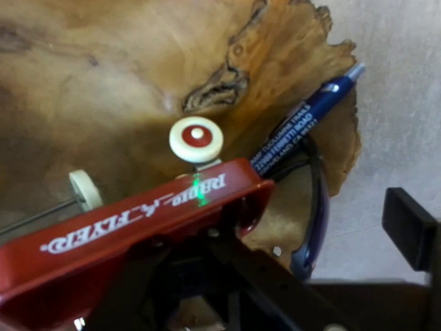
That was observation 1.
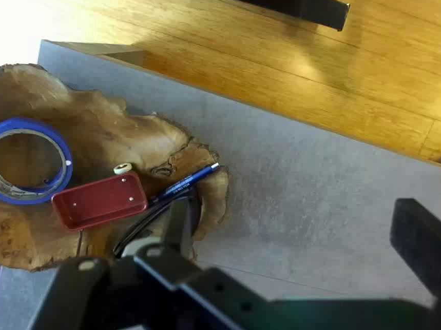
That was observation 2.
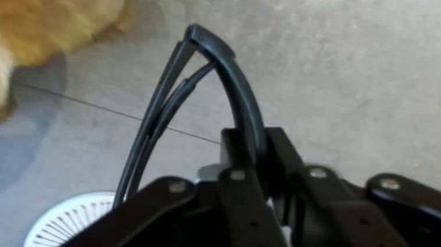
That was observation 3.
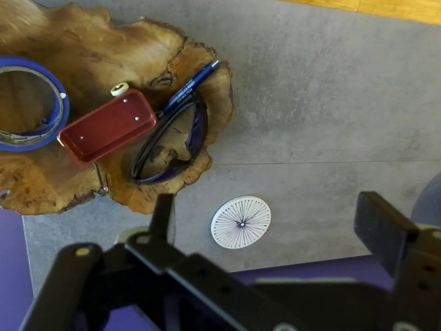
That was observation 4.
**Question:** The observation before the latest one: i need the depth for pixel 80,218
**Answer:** 0.287 metres

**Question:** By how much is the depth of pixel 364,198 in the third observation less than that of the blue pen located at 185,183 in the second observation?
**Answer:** 0.308 metres

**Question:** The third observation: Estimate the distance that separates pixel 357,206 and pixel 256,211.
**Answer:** 0.025 metres

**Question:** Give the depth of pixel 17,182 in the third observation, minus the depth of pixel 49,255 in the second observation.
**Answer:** -0.175 metres

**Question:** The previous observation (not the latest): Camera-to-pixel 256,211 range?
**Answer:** 0.105 metres

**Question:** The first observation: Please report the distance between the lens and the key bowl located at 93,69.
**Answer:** 0.142 metres

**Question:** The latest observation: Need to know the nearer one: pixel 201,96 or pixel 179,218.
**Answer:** pixel 201,96

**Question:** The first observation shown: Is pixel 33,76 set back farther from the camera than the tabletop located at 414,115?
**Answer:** no

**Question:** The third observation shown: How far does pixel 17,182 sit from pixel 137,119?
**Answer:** 0.088 metres

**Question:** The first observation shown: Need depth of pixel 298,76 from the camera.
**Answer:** 0.155 metres

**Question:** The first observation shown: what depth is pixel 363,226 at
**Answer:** 0.291 metres

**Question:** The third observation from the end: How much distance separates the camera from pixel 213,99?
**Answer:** 0.455 metres

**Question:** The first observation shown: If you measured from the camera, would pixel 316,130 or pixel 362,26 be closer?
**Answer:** pixel 316,130

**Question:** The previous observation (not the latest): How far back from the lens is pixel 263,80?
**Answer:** 0.304 metres

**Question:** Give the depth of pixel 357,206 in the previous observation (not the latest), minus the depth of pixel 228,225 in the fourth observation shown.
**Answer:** -0.438 metres

